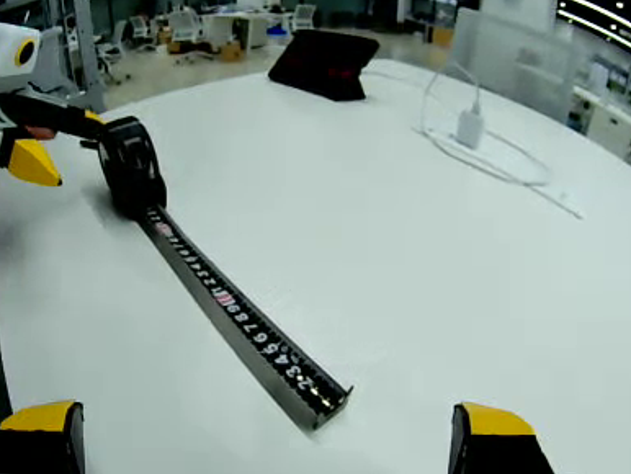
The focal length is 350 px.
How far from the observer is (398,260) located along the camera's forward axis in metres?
0.281

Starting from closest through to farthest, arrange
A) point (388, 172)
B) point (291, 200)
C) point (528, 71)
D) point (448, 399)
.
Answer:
point (448, 399) → point (291, 200) → point (388, 172) → point (528, 71)

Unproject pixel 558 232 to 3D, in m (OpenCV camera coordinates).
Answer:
(0.295, -0.004, 0.343)

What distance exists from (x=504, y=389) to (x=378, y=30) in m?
6.298

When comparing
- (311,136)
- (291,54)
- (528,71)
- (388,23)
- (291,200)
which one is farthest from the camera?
(388,23)

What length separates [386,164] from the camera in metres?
0.415

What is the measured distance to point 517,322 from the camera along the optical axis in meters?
0.238

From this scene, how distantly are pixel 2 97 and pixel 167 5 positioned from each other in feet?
19.268

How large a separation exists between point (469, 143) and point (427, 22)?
5.770 m

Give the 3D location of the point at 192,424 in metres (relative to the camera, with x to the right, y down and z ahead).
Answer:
(-0.064, 0.103, 0.160)

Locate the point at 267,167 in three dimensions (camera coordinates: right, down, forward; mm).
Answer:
(-54, -79, 383)

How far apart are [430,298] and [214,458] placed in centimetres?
18.5

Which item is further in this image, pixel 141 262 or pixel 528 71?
pixel 528 71

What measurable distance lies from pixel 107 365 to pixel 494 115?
0.823 meters

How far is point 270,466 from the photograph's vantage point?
14.8 cm

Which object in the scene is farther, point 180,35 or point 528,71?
point 180,35

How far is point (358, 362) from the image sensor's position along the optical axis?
0.670 feet

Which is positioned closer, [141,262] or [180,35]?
[141,262]

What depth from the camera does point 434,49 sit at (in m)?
4.614

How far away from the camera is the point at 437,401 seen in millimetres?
186

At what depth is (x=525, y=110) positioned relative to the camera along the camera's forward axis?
793 millimetres

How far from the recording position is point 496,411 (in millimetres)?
96

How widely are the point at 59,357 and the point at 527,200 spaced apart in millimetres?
513
